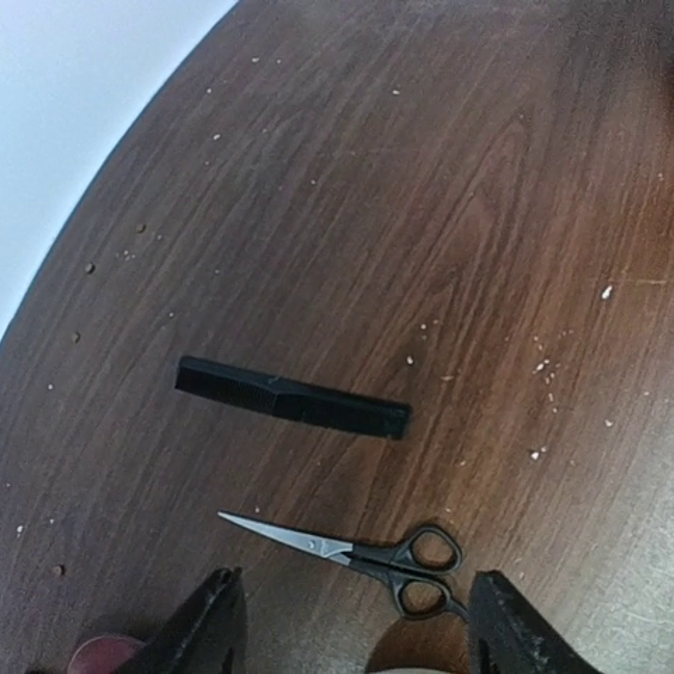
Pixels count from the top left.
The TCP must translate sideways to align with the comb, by 39 mm to the left.
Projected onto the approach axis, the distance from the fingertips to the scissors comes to 116 mm.
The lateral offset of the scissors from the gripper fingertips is 1 mm to the left.
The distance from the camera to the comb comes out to 291 mm.
